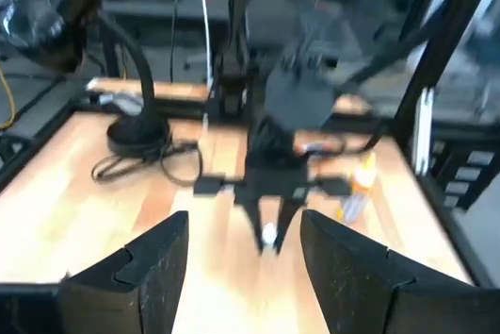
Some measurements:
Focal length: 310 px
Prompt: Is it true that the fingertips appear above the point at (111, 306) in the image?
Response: yep

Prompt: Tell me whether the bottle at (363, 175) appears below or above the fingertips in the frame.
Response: above

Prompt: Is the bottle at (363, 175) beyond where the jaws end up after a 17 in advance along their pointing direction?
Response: nope

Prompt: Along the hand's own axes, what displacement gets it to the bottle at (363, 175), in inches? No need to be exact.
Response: right 7 in; down 4 in; forward 12 in

